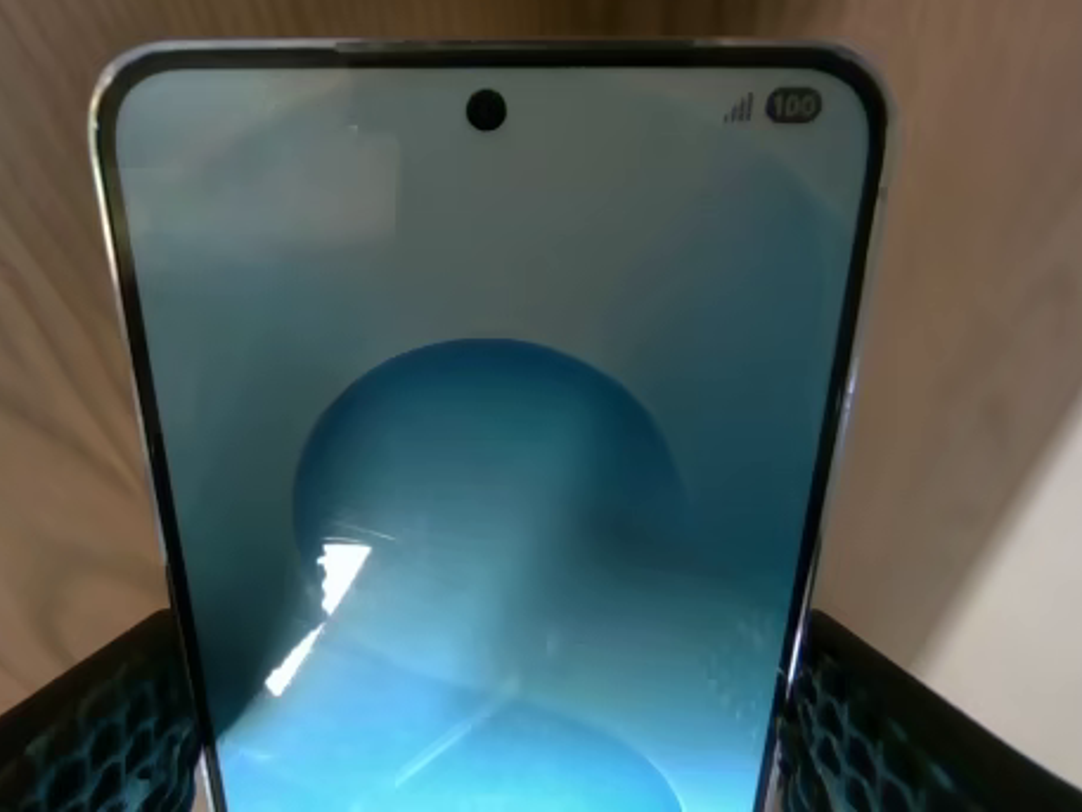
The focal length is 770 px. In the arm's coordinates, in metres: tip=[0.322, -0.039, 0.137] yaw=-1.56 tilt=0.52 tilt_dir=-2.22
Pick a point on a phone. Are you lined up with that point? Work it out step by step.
Phone: at (488, 256)
Going straight down, the gripper lands at: (469, 658)
Error right in the picture ≈ 0.008 m
Error up in the picture ≈ 0.048 m
Picture right, in the arm's axes = (cos(yaw), sin(yaw)) = (cos(-1.56), sin(-1.56)) = (0.011, -1.000)
Picture up, in the arm's axes = (-sin(yaw), cos(yaw)) = (1.000, 0.011)
Move = error right * picture right + error up * picture up = 0.008 * (0.011, -1.000) + 0.048 * (1.000, 0.011) = (0.048, -0.007) m
Target = tip + move = (0.322, -0.039) + (0.048, -0.007) = (0.370, -0.046) m
Distance to move = sqrt(0.048^2 + (-0.007)^2) = 0.049 m
Lined up (within 0.02 m)? 0.049 >= 0.02, so no
